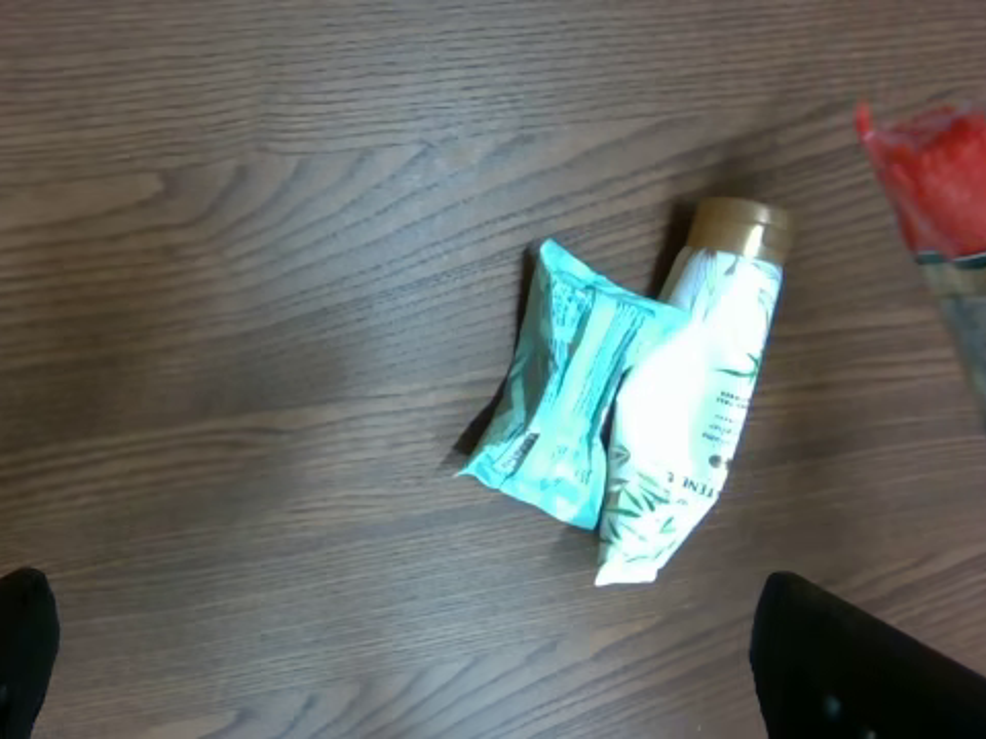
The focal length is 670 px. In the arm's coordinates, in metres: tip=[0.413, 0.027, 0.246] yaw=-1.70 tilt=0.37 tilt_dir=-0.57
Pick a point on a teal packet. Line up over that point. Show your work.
Teal packet: pixel (590, 327)
Going straight down, the gripper lands at: (311, 377)
Offset right in the picture ≈ 0.132 m
Offset up in the picture ≈ 0.028 m
Picture right, in the arm's axes = (cos(yaw), sin(yaw)) = (cos(-1.70), sin(-1.70)) = (-0.129, -0.992)
Picture up, in the arm's axes = (-sin(yaw), cos(yaw)) = (0.992, -0.129)
Move = offset right × picture right + offset up × picture up = 0.132 × (-0.129, -0.992) + 0.028 × (0.992, -0.129) = (0.011, -0.135) m
Goal = tip + move = (0.413, 0.027) + (0.011, -0.135) = (0.424, -0.108) m
Length of the move = √(0.011² + (-0.135)²) = 0.135 m
Lined up to begin with (within 0.02 m)? 0.135 ≥ 0.02, so no
